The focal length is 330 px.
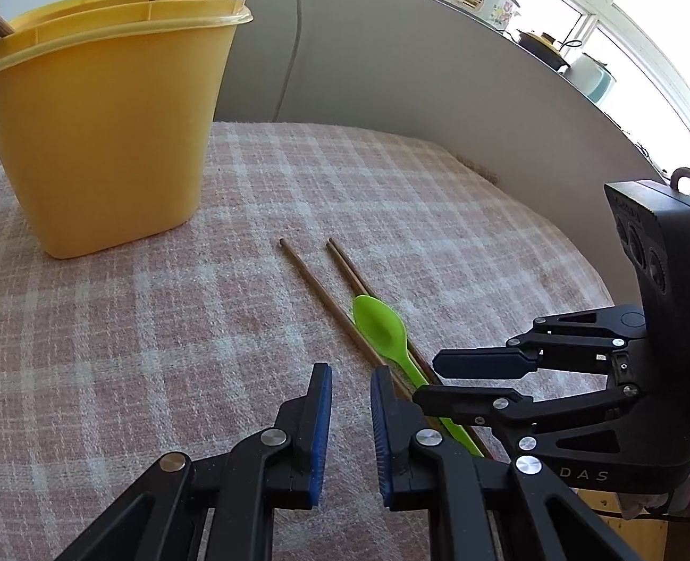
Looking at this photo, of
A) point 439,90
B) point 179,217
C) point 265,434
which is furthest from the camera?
point 439,90

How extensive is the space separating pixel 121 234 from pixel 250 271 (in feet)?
0.277

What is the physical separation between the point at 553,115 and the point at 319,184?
0.352 meters

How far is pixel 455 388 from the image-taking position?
0.145 metres

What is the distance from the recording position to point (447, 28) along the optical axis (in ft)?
1.037

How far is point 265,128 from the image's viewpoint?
0.946 feet

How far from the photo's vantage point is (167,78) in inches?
4.03

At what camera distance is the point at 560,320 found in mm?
160

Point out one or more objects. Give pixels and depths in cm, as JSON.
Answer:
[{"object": "yellow plastic tub", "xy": [97, 132], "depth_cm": 10.0}]

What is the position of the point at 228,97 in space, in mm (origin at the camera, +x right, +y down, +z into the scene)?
(-201, -318, 476)

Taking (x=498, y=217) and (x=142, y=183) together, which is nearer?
(x=142, y=183)

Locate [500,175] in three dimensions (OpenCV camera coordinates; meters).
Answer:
(0.235, -0.161, 0.440)

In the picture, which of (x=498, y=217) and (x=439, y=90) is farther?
(x=439, y=90)

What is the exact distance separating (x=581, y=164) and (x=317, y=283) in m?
0.440

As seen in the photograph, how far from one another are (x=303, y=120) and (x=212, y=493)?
0.513m

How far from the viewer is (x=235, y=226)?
0.671ft

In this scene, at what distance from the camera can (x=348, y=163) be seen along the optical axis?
29.6cm

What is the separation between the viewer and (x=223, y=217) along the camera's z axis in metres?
0.206
